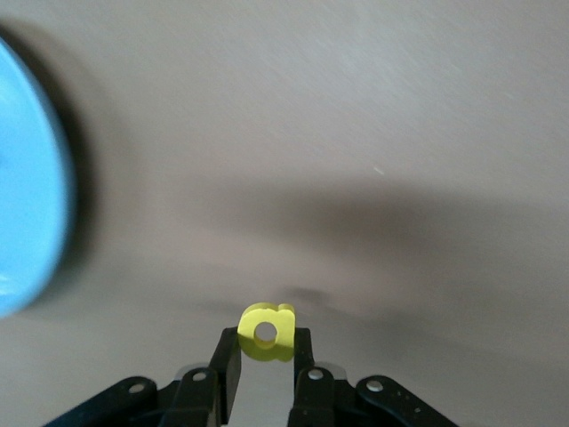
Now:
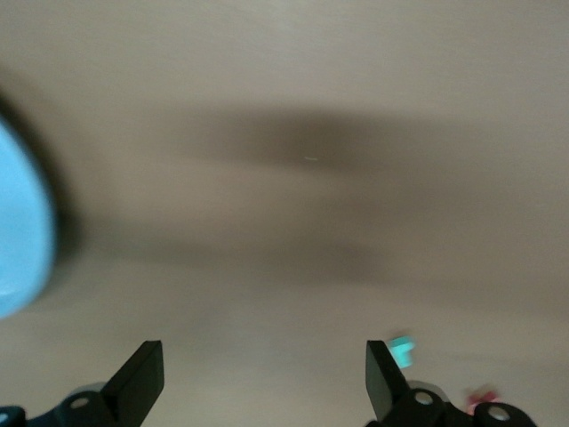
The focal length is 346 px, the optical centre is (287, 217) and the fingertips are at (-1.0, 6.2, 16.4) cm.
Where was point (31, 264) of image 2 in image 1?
[35, 267]
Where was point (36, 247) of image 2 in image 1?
[43, 250]
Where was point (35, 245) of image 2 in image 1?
[42, 247]
